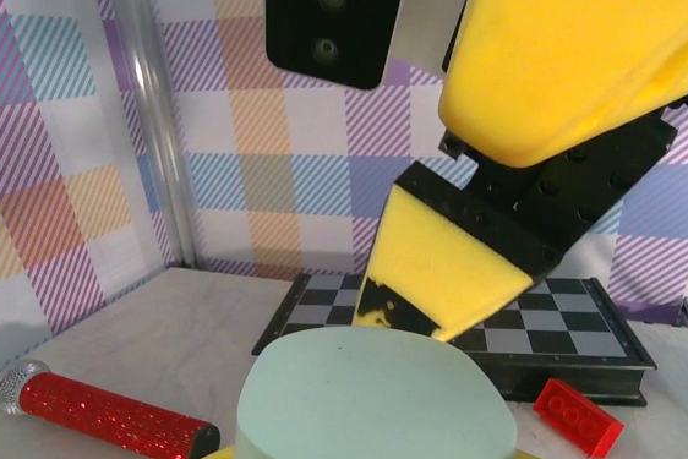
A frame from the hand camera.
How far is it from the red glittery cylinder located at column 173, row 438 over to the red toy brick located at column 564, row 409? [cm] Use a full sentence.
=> The distance of the red glittery cylinder located at column 173, row 438 from the red toy brick located at column 564, row 409 is about 31.0 centimeters.
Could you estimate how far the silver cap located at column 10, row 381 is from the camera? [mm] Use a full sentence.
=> From where the picture was taken, the silver cap located at column 10, row 381 is about 421 millimeters away.
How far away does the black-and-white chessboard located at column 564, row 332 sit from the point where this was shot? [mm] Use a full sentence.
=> The estimated depth of the black-and-white chessboard located at column 564, row 332 from the camera is 458 millimeters.
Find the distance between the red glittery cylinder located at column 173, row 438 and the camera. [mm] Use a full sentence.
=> The distance from the camera to the red glittery cylinder located at column 173, row 438 is 362 millimeters.
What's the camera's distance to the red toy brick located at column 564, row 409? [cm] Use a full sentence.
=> The z-distance from the camera to the red toy brick located at column 564, row 409 is 39.1 centimeters.
